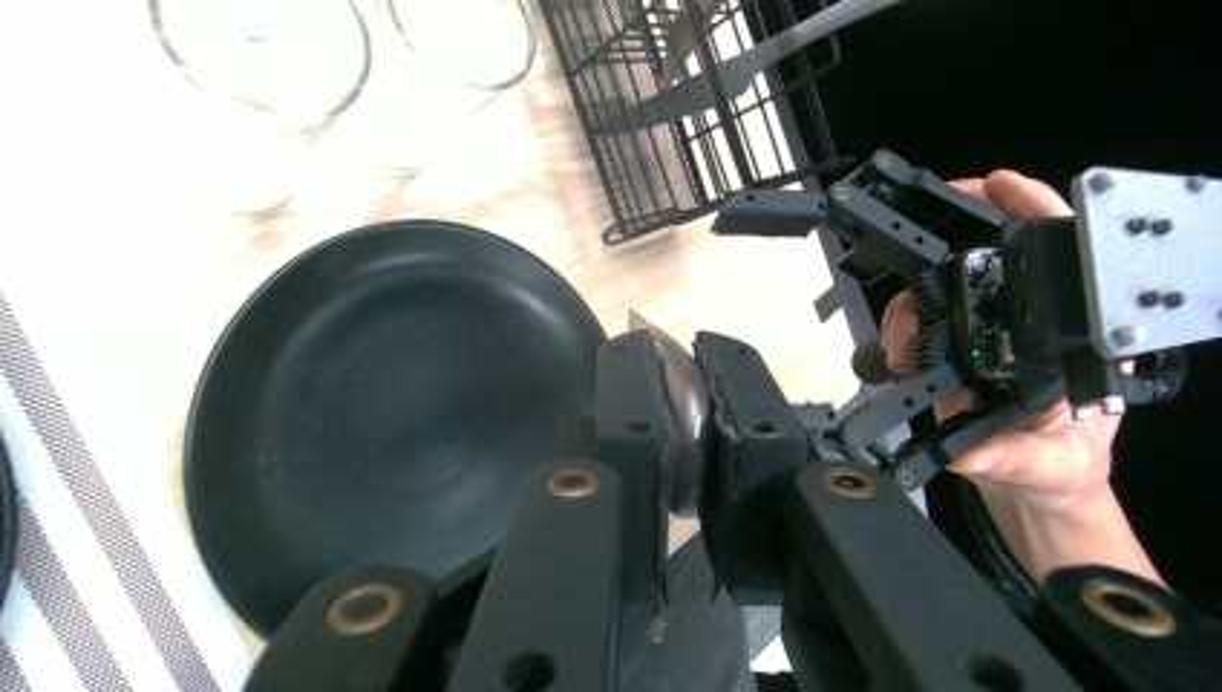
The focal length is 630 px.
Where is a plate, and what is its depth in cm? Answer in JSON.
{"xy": [396, 379], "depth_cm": 30.5}
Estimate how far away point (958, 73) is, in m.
0.70
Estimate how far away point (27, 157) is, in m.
0.24
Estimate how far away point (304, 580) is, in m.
0.26
